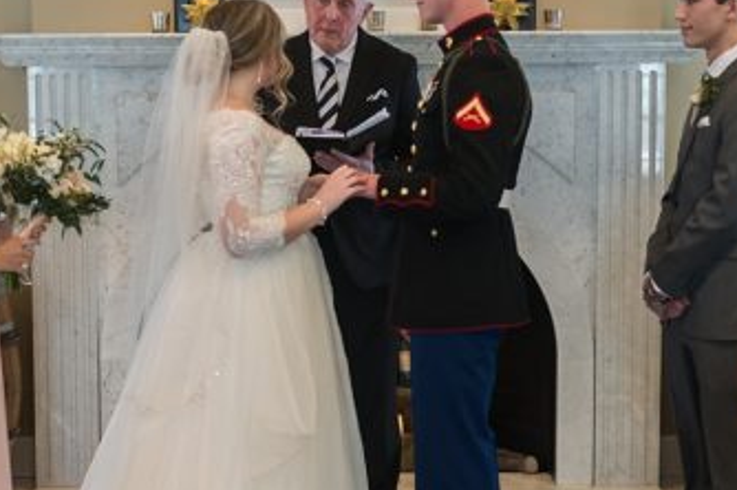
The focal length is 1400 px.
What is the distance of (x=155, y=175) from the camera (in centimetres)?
365

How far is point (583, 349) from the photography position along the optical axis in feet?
17.9

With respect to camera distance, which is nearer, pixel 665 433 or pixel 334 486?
pixel 334 486

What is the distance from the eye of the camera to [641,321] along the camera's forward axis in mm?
5429

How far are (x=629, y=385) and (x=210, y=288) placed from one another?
239cm

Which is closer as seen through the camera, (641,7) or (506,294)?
(506,294)

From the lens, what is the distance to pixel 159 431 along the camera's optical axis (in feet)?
11.6

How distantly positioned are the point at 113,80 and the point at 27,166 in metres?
1.71

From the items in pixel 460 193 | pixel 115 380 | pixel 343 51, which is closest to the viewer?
pixel 460 193

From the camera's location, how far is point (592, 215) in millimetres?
5399

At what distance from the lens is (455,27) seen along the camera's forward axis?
3.59m

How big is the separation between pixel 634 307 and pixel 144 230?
2372 mm

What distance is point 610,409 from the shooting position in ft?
18.0

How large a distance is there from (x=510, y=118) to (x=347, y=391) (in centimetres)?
84

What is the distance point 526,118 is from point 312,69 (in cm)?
101

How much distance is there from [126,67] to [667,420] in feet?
8.44

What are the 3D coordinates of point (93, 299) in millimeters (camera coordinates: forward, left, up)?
(5326, 1052, -207)

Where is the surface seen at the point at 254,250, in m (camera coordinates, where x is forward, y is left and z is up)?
(3.57, 0.29, -0.01)

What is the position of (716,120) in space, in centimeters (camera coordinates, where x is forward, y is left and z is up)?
(383, -94, 34)

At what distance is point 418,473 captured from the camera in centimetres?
367

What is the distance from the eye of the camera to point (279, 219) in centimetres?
356

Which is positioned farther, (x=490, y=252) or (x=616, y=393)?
(x=616, y=393)

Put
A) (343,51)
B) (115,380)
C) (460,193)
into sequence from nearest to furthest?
(460,193) → (343,51) → (115,380)
